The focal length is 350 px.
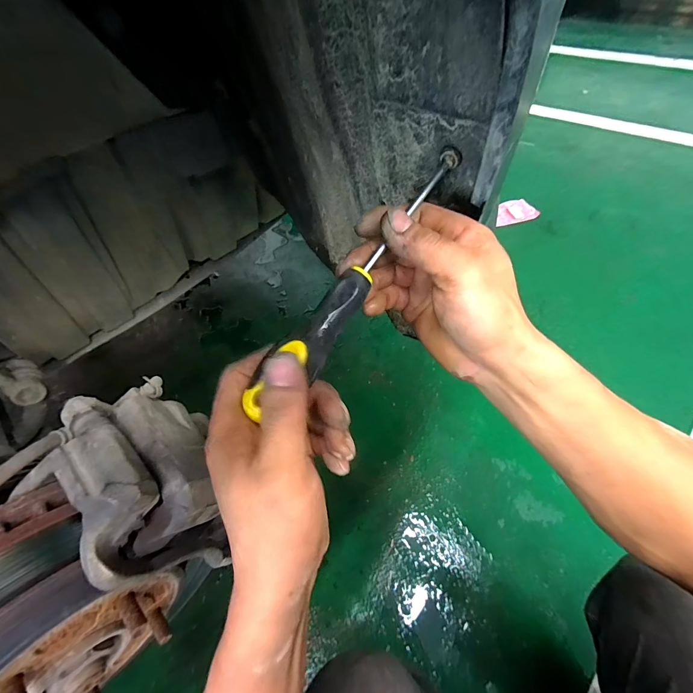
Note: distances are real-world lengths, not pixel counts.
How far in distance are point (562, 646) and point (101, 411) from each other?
75.8 centimetres

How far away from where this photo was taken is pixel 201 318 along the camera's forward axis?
110.8 centimetres

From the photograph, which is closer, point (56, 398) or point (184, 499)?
point (184, 499)

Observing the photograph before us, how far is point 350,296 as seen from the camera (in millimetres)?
210

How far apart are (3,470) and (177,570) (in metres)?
0.153

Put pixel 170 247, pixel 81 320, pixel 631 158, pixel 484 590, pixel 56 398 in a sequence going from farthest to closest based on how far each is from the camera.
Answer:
pixel 631 158 > pixel 56 398 > pixel 484 590 > pixel 170 247 > pixel 81 320

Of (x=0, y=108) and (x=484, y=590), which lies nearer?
(x=0, y=108)

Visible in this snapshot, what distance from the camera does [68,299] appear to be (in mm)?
440

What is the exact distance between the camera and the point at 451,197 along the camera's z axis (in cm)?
27.0

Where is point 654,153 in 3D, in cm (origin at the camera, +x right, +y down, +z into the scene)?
(124.2, -78.0, 141.4)

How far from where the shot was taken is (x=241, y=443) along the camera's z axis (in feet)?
0.607

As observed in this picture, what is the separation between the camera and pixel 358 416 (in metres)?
0.830

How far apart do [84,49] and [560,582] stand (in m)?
0.963

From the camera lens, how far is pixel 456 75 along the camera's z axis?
179mm

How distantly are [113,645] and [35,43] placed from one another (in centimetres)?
48.1

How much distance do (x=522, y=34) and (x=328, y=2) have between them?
134mm

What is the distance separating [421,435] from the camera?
0.813m

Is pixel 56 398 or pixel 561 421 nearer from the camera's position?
pixel 561 421

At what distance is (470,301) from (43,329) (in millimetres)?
502

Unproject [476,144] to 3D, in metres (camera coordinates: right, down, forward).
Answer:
(0.081, -0.125, 0.217)

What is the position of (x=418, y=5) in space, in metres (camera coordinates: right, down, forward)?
(0.035, -0.167, 0.172)

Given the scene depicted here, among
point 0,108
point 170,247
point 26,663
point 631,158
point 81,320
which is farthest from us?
point 631,158

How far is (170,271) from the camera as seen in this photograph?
0.557 meters
